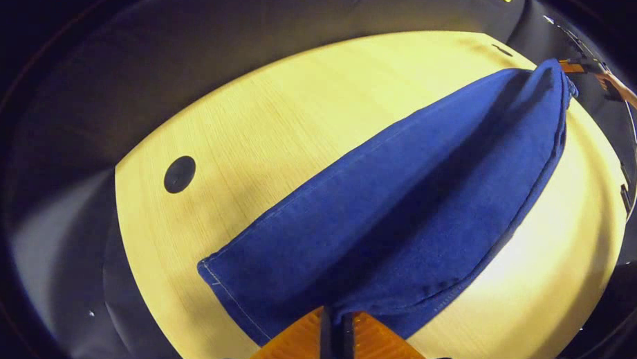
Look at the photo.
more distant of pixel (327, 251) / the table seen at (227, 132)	table seen at (227, 132)
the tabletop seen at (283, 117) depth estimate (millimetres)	287
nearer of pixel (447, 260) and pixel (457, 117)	pixel (447, 260)
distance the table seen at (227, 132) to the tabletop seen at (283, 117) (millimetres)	81
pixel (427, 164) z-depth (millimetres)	222
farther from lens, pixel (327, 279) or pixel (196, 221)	pixel (196, 221)
